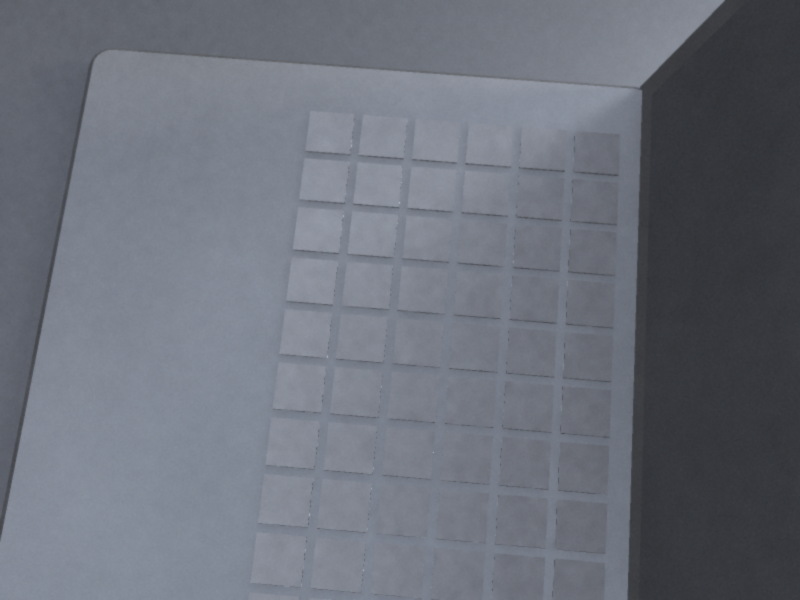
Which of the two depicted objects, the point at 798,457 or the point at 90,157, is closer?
the point at 798,457

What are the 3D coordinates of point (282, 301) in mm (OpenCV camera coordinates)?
(-40, 1, 448)

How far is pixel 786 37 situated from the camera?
0.38 meters

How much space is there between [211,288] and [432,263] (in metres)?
0.08

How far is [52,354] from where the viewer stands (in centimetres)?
44.2

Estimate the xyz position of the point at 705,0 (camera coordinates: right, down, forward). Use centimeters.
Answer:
(11.7, -11.4, 50.2)

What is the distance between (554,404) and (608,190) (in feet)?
0.26

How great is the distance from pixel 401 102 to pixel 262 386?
116 millimetres

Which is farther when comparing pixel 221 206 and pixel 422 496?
pixel 221 206

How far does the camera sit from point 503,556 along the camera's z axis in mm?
417

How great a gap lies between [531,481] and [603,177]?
11.3 cm

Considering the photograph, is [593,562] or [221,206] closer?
[593,562]

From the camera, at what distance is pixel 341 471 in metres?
0.43

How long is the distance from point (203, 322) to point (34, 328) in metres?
0.06

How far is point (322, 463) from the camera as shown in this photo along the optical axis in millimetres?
428

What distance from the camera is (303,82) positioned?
1.566ft

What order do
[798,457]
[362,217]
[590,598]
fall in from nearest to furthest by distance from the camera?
[798,457] < [590,598] < [362,217]

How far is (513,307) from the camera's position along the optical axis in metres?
0.45

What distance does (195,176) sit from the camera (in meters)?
0.47

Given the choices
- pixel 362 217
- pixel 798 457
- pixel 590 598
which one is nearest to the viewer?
pixel 798 457

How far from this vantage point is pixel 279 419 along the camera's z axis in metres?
0.43

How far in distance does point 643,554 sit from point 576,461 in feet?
0.12

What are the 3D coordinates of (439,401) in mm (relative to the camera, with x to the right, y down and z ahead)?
(13, 34, 435)
